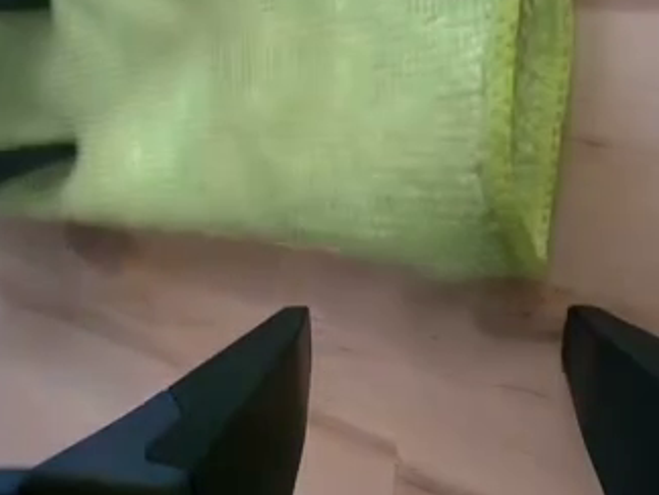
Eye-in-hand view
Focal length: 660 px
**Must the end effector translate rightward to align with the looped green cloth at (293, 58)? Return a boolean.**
False

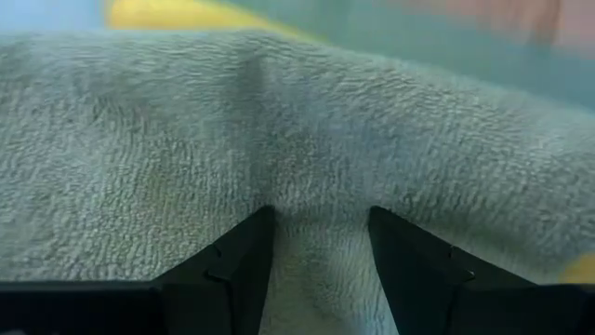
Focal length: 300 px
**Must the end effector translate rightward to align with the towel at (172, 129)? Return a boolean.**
False

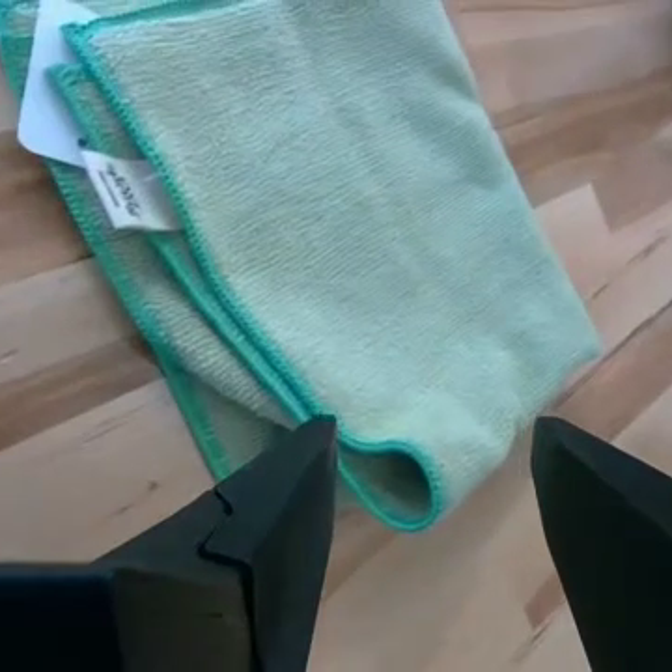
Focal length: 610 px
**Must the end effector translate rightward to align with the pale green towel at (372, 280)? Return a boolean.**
False

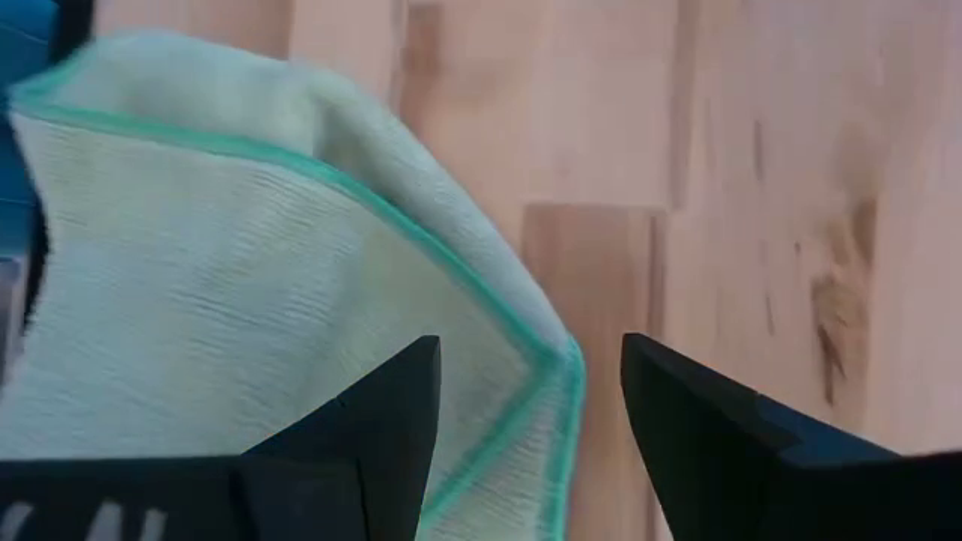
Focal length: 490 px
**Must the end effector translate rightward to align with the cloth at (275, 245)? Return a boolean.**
False

